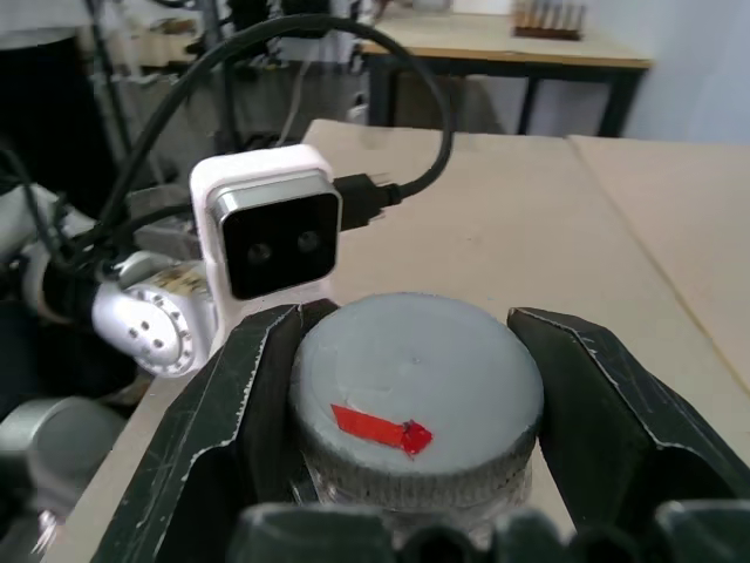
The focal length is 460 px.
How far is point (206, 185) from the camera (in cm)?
14.6
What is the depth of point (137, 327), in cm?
24.8
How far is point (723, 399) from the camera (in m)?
0.297
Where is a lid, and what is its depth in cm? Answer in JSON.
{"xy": [416, 393], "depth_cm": 7.7}
